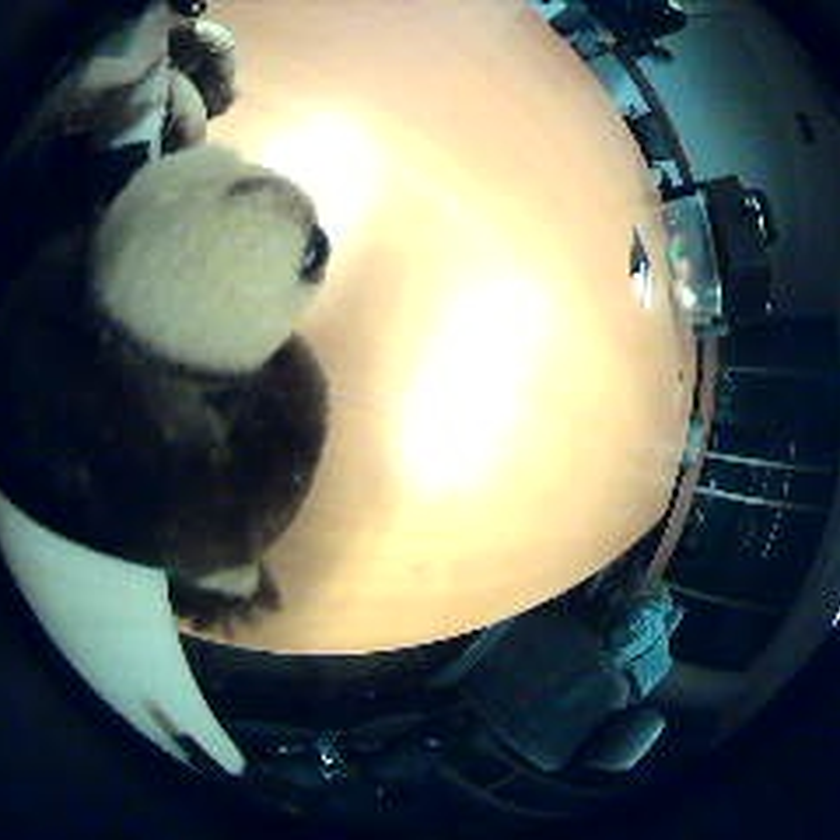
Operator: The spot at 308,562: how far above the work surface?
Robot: The spot at 308,562 is 0.0 cm above the work surface.
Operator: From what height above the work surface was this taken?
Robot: The camera is 16.1 cm above the work surface.
